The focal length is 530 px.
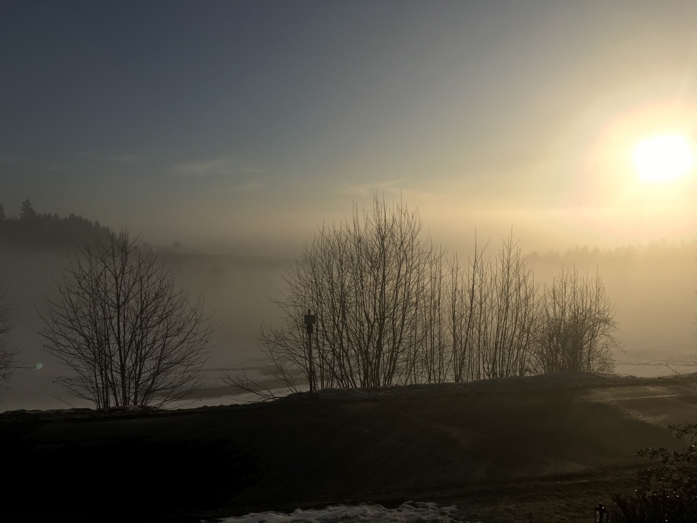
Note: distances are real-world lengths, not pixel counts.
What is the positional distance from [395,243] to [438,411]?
8389 millimetres

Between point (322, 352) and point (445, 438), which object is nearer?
point (445, 438)

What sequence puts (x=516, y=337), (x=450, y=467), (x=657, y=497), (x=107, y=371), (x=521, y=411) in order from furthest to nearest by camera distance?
(x=516, y=337) → (x=107, y=371) → (x=521, y=411) → (x=450, y=467) → (x=657, y=497)

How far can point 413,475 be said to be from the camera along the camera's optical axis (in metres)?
6.77

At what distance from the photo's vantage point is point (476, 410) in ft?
31.5

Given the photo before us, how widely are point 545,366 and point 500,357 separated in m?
3.80

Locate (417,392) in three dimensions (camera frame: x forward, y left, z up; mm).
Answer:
(10961, -1420, -2696)

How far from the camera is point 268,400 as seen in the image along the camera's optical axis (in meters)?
13.1

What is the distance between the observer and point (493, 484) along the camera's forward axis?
646 centimetres

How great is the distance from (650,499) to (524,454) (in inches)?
85.0

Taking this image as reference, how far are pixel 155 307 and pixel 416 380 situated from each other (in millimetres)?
8902

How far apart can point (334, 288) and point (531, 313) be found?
8.37 metres

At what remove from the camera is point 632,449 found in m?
7.69

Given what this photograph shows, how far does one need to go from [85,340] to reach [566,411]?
46.4 feet

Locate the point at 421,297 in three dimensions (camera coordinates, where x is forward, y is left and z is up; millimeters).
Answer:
(17844, -2439, -1193)

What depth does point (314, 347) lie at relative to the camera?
17.2 m

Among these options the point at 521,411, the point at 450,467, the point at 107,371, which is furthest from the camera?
the point at 107,371

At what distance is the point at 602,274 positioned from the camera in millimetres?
29781

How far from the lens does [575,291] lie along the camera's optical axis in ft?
76.0

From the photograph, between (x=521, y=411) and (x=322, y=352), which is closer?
(x=521, y=411)

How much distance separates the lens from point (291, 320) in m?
19.0

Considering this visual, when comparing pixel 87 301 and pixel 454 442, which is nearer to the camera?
pixel 454 442

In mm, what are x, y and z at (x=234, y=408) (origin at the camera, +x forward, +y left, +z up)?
(9961, 2135, -2759)
